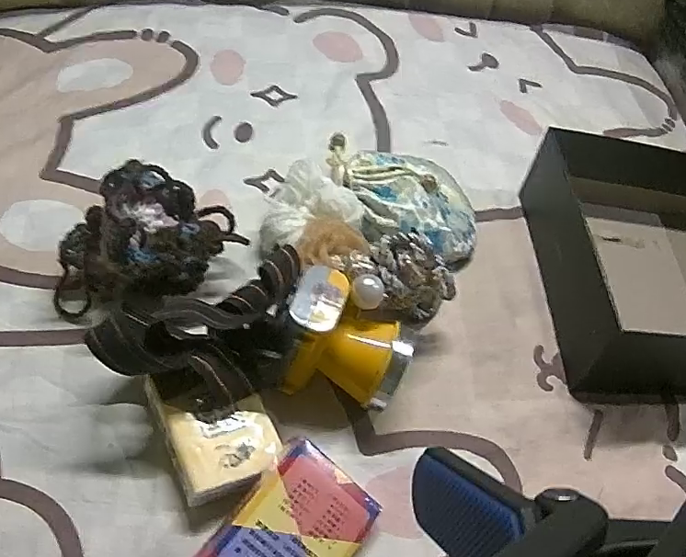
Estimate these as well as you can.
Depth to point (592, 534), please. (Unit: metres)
About 0.089 metres from the camera.
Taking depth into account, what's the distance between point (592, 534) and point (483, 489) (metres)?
Approximately 0.031 metres.
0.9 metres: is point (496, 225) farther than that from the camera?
no
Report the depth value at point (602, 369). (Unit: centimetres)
I'd say 39.8 centimetres.
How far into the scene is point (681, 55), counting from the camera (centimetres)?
Maybe 63.4 centimetres.
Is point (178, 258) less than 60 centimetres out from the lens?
yes
